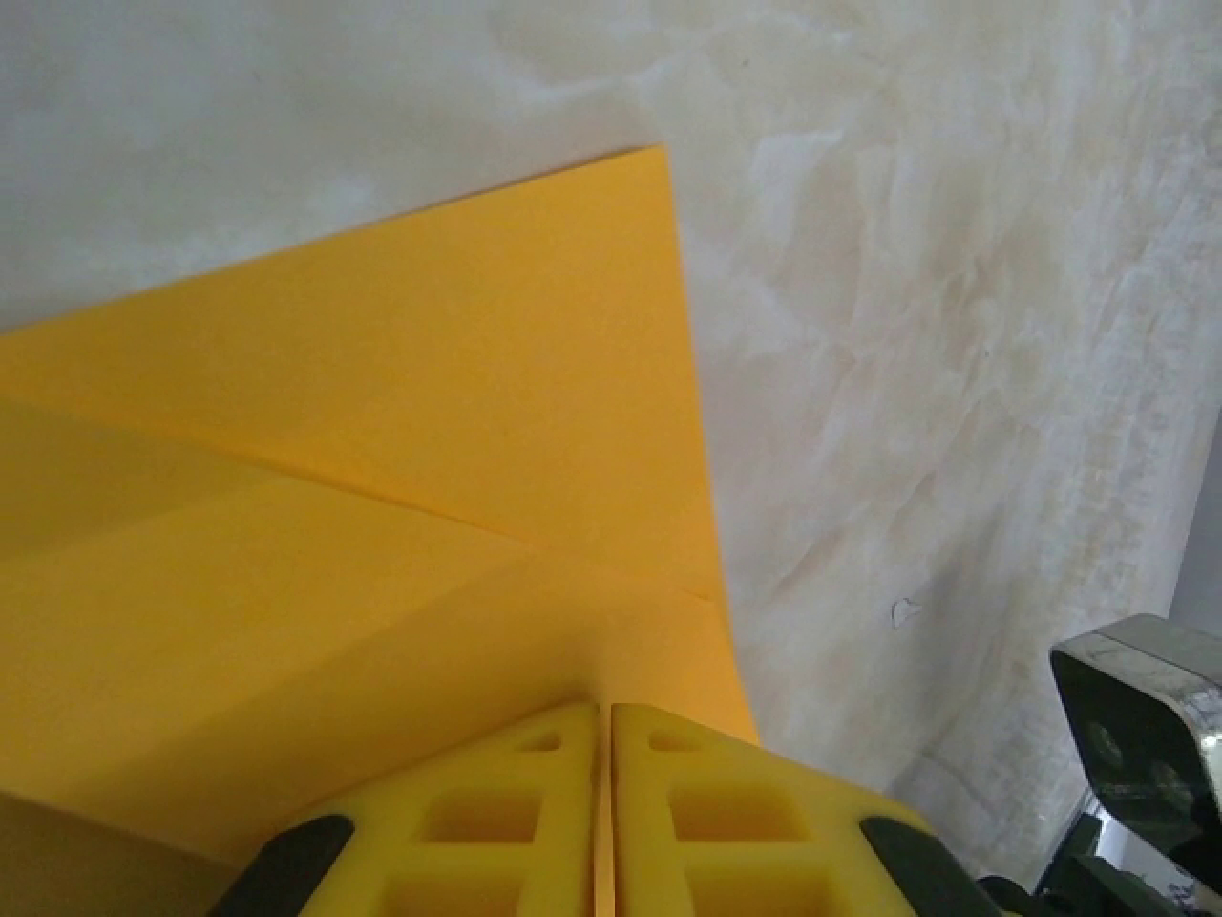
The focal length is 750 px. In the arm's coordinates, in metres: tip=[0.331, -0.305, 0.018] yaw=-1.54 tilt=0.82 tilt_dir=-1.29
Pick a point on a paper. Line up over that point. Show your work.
Paper: at (382, 480)
Going straight down, the gripper lands at: (590, 730)
Error right in the image: about -0.026 m
Error up in the image: about 0.039 m
Image right, in the arm's axes = (cos(yaw), sin(yaw)) = (cos(-1.54), sin(-1.54)) = (0.031, -1.000)
Image up, in the arm's axes = (-sin(yaw), cos(yaw)) = (1.000, 0.031)
Move = error right * image right + error up * image up = -0.026 * (0.031, -1.000) + 0.039 * (1.000, 0.031) = (0.038, 0.027) m
Goal = tip + move = (0.331, -0.305) + (0.038, 0.027) = (0.369, -0.278) m
Length of the move = sqrt(0.038^2 + 0.027^2) = 0.047 m
Lined up already (within 0.02 m)? 0.047 >= 0.02, so no
